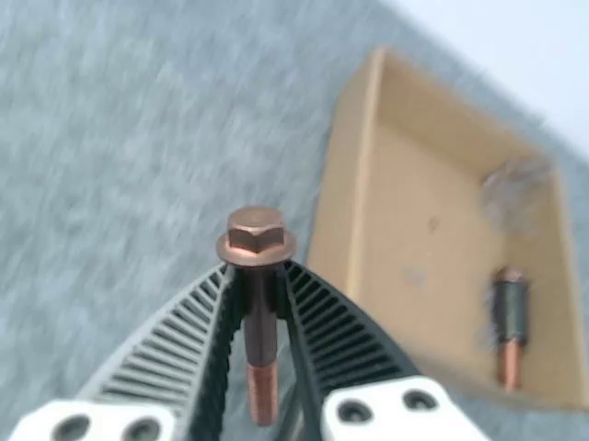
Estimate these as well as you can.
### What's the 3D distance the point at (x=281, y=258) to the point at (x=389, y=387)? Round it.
5 cm

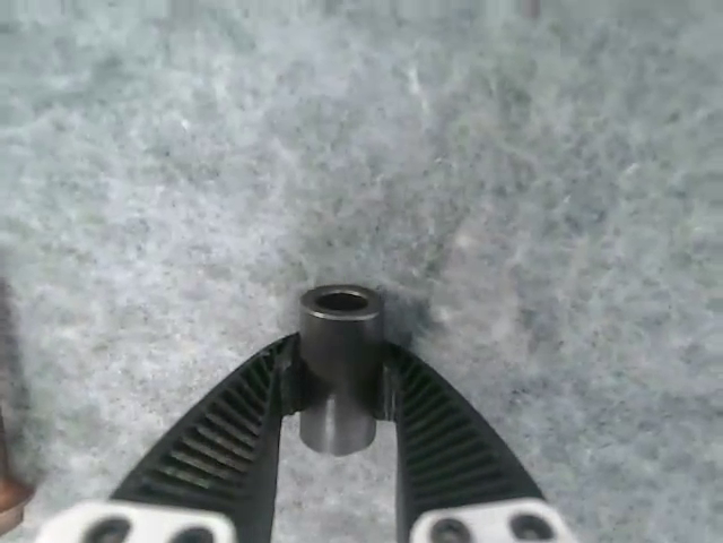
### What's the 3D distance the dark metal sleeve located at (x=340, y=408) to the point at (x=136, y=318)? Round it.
6 cm

